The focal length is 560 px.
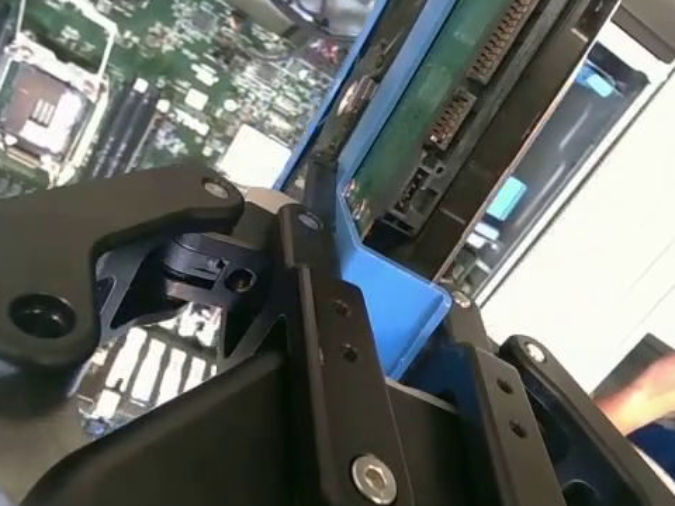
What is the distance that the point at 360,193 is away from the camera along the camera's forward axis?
0.151 m

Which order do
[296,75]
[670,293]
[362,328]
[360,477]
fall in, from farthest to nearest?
[670,293] → [296,75] → [362,328] → [360,477]

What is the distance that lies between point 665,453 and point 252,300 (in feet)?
3.497

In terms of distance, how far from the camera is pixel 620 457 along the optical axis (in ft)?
0.313

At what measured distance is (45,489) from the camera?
0.187 ft

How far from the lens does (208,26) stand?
1.355ft

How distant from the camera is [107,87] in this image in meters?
0.423

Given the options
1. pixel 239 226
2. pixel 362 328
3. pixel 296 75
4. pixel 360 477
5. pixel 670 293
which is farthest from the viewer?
pixel 670 293

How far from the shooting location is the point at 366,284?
12.4 centimetres

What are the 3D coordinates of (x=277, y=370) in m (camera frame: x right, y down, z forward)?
(-0.009, 0.018, 0.085)

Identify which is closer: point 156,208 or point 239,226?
point 156,208

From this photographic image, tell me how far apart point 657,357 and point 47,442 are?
36.33 inches

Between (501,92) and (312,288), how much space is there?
0.069m

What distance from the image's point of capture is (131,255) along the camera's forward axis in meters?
0.095

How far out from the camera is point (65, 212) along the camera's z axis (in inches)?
3.32

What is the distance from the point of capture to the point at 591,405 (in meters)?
0.108

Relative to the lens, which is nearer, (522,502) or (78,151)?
(522,502)

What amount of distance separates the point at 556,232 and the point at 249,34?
13.51 inches

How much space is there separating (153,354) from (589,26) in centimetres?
46.2

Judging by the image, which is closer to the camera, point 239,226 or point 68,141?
point 239,226

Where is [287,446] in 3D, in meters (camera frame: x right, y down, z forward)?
(-0.007, 0.025, 0.074)

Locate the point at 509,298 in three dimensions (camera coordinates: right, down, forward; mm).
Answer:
(178, 47, 577)

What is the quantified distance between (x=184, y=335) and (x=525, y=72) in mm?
460
